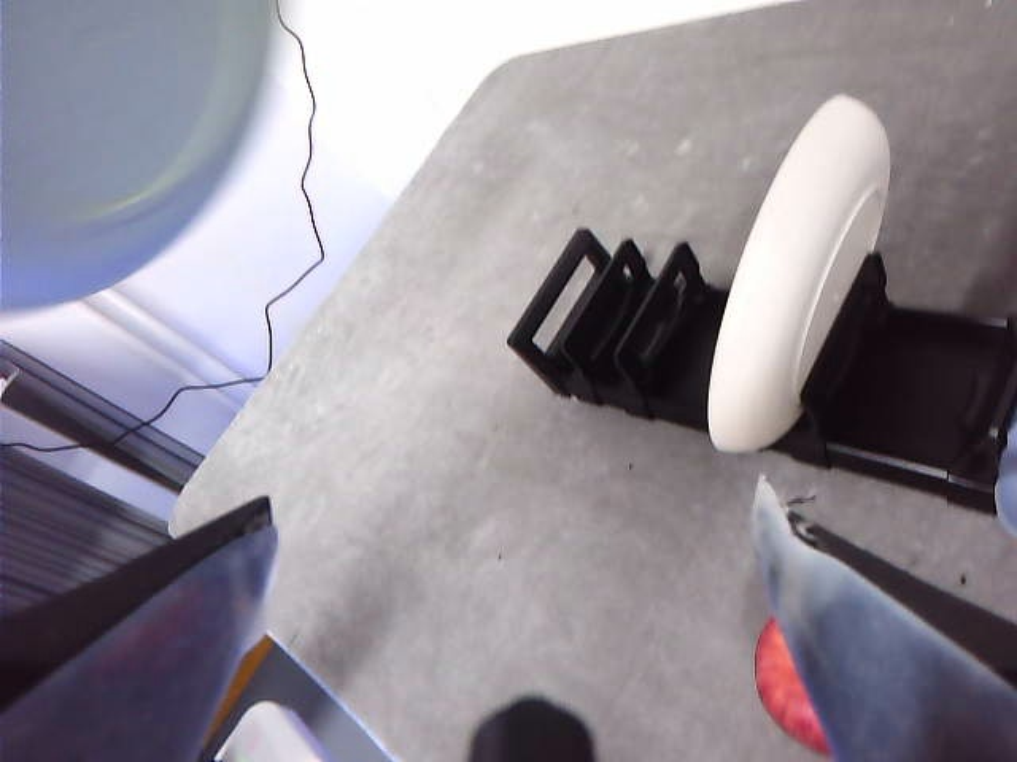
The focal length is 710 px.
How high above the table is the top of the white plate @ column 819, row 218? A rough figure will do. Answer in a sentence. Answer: Its top is 0.19m up.
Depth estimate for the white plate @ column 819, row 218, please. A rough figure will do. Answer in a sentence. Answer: It's 0.32m away.
